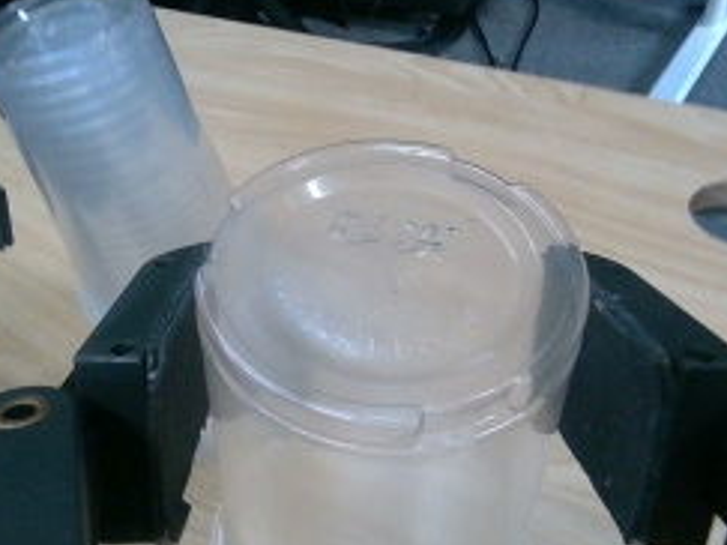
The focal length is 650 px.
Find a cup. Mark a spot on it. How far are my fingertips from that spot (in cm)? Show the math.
Where the fingertips would meet: pixel (364, 315), depth ≈ 11.2 cm
Cup: pixel (70, 49), depth ≈ 16.6 cm
Forward = object depth − fingertip depth = 16.6 − 11.2 = 5.4 cm
Right of the fingertips ≈ -7.1 cm
Down from the fingertips ≈ -6.4 cm
Distance = √(forward² + right² + down²) = √(5.4² + (-7.1)² + (-6.4)²) = 11.0 cm
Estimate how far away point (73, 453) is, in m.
0.06
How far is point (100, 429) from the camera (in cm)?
7.3
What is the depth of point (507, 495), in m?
0.09
